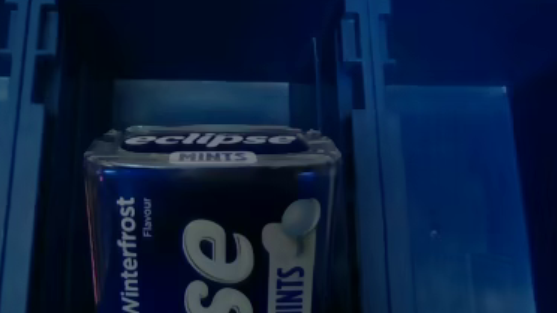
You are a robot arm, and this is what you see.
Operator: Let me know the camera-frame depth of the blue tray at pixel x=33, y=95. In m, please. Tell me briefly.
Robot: The depth is 0.129m.
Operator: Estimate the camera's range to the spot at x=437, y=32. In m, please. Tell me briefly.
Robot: I'd estimate 0.184m.
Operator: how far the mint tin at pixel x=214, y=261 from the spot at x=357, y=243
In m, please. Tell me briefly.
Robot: Roughly 0.072m in a straight line.
